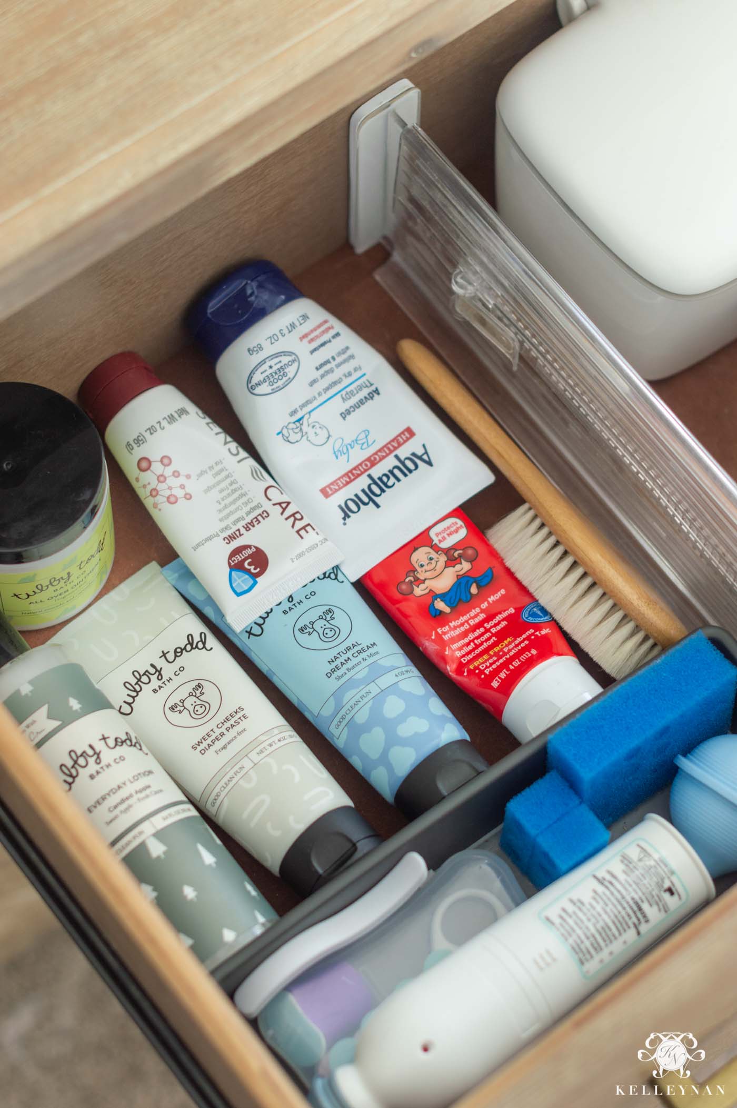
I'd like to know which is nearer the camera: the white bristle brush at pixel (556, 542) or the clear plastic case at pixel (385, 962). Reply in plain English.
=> The clear plastic case, I think.
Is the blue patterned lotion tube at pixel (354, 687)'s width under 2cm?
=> No.
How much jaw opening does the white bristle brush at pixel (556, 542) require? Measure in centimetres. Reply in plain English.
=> Close to 3.5cm.
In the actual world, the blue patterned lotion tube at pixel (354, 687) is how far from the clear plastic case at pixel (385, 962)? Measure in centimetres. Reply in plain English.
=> Straight line: 10.9cm.
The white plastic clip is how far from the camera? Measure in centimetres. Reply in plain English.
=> I'd say 66.4cm.
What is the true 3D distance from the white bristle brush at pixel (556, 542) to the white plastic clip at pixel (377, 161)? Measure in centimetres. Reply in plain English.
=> It's about 17.2cm.
